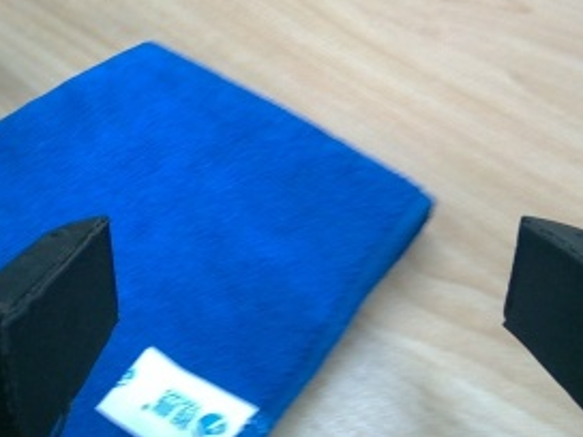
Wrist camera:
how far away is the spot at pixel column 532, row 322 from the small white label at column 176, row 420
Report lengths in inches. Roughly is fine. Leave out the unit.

3

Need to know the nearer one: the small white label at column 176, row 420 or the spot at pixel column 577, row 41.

small white label at column 176, row 420

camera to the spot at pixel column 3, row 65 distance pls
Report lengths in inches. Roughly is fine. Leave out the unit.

9

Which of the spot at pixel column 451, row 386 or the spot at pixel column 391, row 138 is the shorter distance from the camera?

spot at pixel column 451, row 386

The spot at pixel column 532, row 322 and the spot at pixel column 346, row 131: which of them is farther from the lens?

spot at pixel column 346, row 131

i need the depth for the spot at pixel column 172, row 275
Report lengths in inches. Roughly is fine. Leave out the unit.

6

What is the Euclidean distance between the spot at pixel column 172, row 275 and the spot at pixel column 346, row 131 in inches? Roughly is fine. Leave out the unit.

4

